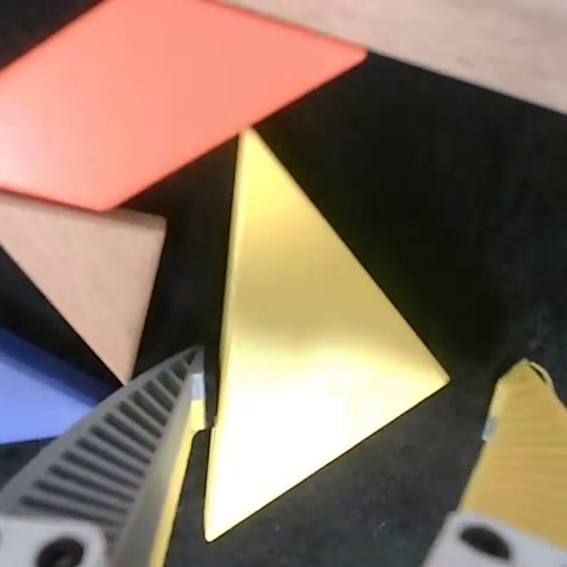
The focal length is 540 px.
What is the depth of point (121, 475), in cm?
8.8
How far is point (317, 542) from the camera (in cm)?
14.8
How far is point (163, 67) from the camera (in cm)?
8.8
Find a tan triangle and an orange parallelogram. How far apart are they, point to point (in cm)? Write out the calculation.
Tan triangle: at (77, 266), depth ≈ 10.3 cm
Orange parallelogram: at (130, 100), depth ≈ 9.0 cm
Difference in the image plane ≈ 3.0 cm
Depth difference = 10.3 − 9.0 = 1.3 cm
Straight-line distance = √(difference in the image plane² + depth difference²) = √(3.0² + 1.3²) = 3.3 cm
